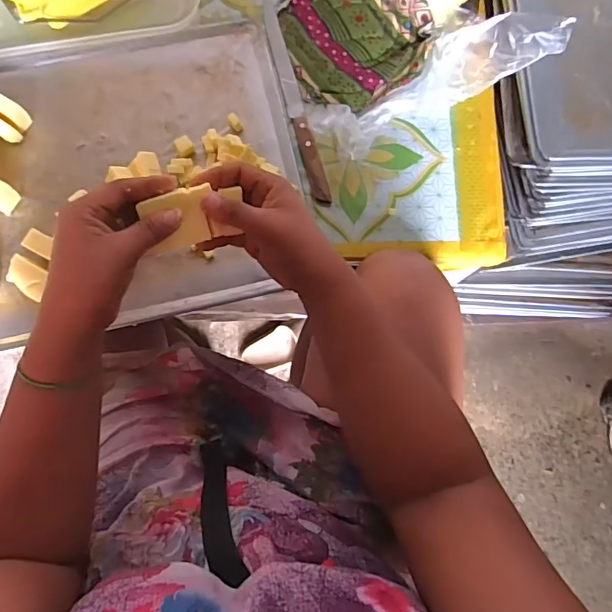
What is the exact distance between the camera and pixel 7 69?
527 millimetres

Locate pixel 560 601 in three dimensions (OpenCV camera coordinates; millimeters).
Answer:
(155, 180, 296)

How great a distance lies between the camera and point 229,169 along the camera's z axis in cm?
38.9

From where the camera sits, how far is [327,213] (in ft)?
1.763

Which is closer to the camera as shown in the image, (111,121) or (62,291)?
(62,291)

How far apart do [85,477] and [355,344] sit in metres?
0.247

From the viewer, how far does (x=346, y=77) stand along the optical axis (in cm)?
54.4

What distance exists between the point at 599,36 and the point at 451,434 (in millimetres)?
510

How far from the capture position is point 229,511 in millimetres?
400

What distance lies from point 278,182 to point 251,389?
0.250 m

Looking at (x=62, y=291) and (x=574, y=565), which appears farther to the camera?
(x=574, y=565)

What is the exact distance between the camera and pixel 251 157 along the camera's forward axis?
507 mm

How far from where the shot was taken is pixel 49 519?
35.3 centimetres

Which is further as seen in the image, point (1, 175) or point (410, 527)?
point (1, 175)

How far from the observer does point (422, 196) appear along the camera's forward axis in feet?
1.789

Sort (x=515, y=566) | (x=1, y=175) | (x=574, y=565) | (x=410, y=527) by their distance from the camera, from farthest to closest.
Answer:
(x=574, y=565) > (x=1, y=175) > (x=410, y=527) > (x=515, y=566)

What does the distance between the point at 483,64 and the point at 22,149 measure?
21.00 inches

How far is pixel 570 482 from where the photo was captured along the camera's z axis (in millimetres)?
1272

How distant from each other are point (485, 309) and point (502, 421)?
0.585 meters

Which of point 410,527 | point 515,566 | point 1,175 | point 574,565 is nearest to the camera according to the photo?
point 515,566

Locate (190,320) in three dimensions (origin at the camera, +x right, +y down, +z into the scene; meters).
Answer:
(-0.317, 0.038, 1.289)

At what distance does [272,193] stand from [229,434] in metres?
0.312

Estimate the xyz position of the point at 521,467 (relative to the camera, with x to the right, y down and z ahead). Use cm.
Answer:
(56.7, 42.5, 126.9)
